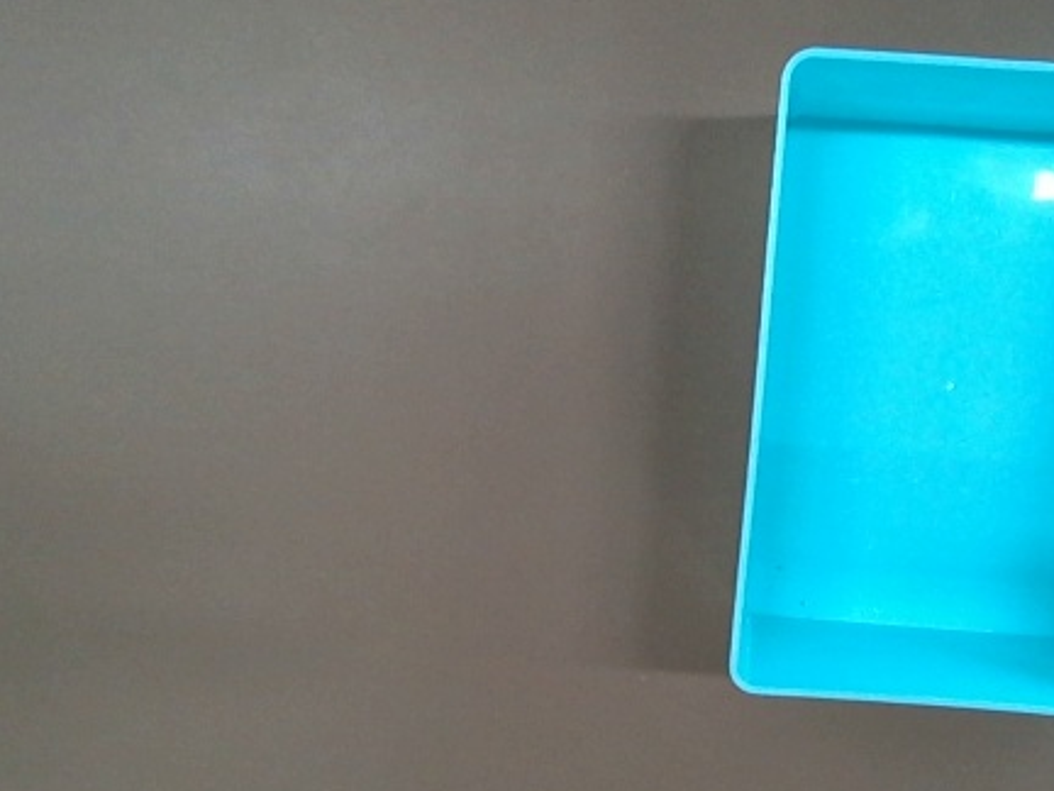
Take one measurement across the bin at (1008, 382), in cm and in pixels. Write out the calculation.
True size ≈ 32.0 cm
Edges: (986, 709), (1043, 64)
Size in pixels = √((1043 − 986)² + (709 − 64)²) = 648 px
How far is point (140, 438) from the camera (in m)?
0.592
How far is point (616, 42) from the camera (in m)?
0.534
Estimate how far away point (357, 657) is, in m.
0.615
